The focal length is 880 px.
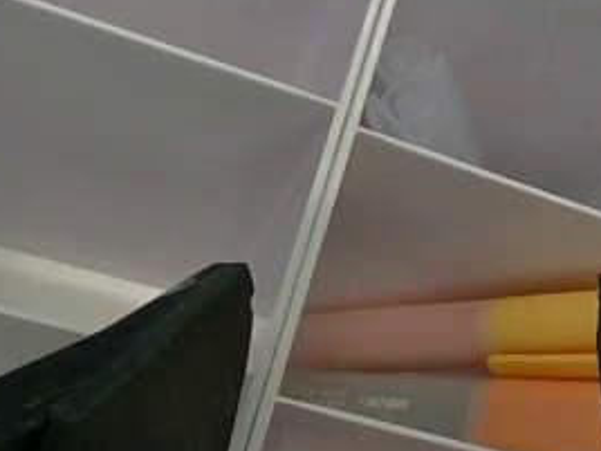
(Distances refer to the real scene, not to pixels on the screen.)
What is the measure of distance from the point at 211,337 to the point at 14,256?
146 mm

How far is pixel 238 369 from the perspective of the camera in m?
0.153

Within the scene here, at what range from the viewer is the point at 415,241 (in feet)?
0.661

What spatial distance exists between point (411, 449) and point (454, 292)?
5.0 centimetres

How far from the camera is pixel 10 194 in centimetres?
23.3

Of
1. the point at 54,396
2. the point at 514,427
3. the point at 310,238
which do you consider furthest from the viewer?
the point at 514,427

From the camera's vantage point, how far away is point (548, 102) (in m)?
0.222

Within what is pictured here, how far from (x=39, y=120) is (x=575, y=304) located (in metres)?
0.124

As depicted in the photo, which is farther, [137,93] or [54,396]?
[137,93]

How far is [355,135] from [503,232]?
0.043 metres

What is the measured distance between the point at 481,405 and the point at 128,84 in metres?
0.107

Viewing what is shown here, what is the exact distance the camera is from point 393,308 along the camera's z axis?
22.4 cm

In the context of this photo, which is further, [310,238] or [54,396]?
[310,238]

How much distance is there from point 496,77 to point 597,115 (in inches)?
1.19

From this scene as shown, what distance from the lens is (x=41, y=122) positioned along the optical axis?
0.656 feet

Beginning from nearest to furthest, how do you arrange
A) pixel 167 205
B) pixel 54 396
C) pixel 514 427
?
1. pixel 54 396
2. pixel 514 427
3. pixel 167 205

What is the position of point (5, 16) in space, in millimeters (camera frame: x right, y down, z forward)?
(-54, -39, 172)

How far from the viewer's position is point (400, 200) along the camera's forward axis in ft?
0.621

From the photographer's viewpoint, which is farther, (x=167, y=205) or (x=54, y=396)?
(x=167, y=205)

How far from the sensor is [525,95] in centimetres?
22.1

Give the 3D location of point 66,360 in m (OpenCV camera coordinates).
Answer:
(-0.026, 0.015, 0.108)

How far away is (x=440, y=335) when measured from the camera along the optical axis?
0.214 m

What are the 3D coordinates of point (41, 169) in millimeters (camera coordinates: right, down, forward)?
(-59, -13, 218)
